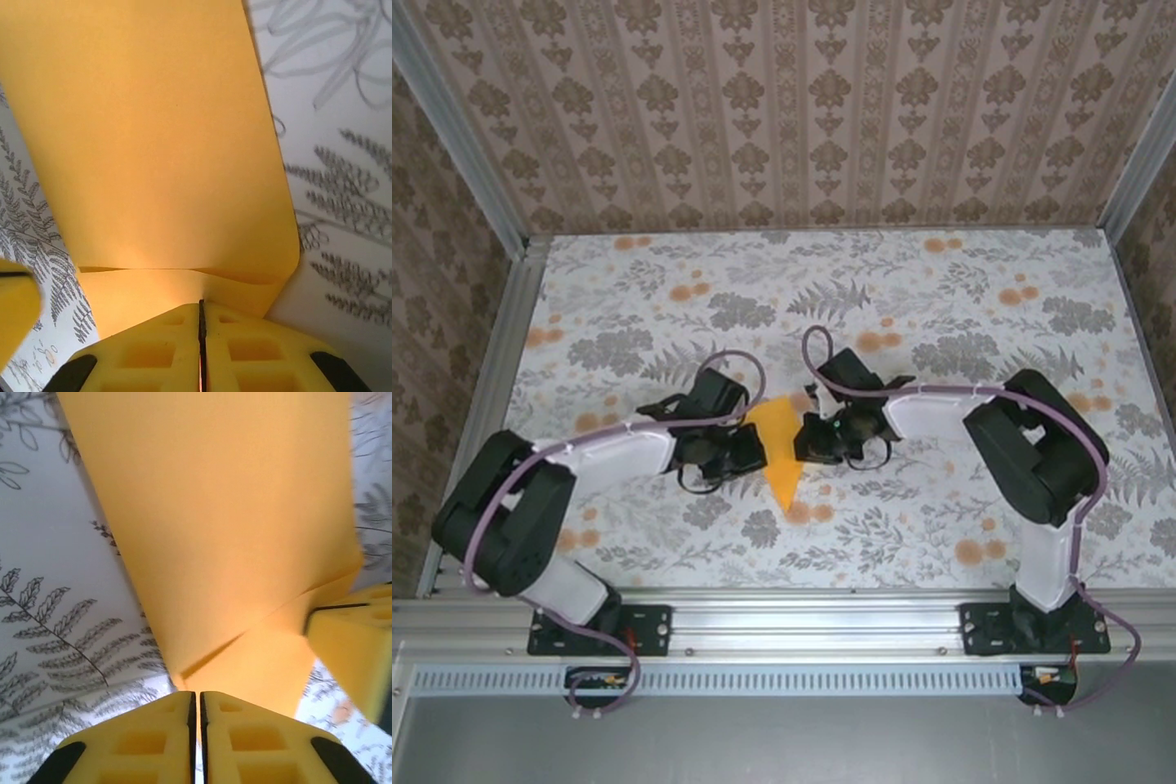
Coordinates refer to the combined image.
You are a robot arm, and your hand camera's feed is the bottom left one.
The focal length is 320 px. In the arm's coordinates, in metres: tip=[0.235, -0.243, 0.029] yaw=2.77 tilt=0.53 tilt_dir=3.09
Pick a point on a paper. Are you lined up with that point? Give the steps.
Paper: at (222, 514)
Where the gripper would land: (173, 676)
Gap right in the picture ≈ 0.019 m
Gap up in the picture ≈ 0.053 m
Picture right, in the arm's axes = (cos(yaw), sin(yaw)) = (cos(2.77), sin(2.77)) = (-0.932, 0.363)
Picture up, in the arm's axes = (-sin(yaw), cos(yaw)) = (-0.363, -0.932)
Move = gap right · picture right + gap up · picture up = 0.019 · (-0.932, 0.363) + 0.053 · (-0.363, -0.932) = (-0.037, -0.042) m
Target = tip + move = (0.235, -0.243) + (-0.037, -0.042) = (0.198, -0.285) m
Length of the move = √((-0.037)² + (-0.042)²) = 0.056 m
Lined up (within 0.02 m)? 0.056 ≥ 0.02, so no
